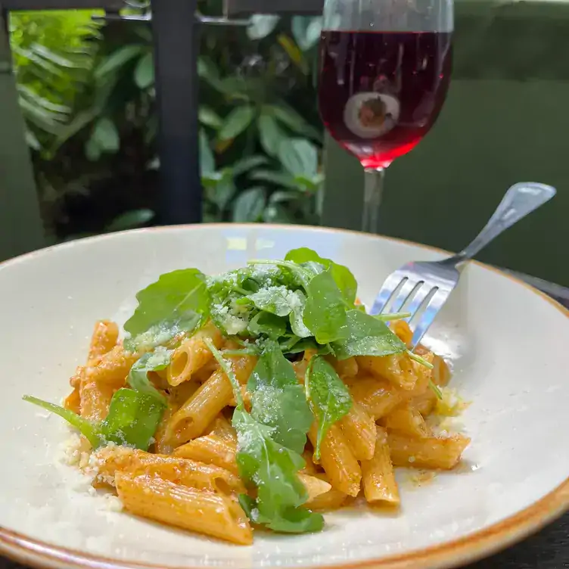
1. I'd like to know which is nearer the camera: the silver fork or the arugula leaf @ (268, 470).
The arugula leaf
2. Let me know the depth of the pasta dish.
37.5 centimeters
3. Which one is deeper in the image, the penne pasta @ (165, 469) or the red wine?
The red wine
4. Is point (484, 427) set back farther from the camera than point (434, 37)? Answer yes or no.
No
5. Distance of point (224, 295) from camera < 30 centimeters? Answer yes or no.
No
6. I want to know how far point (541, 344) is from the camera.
41.8 centimeters
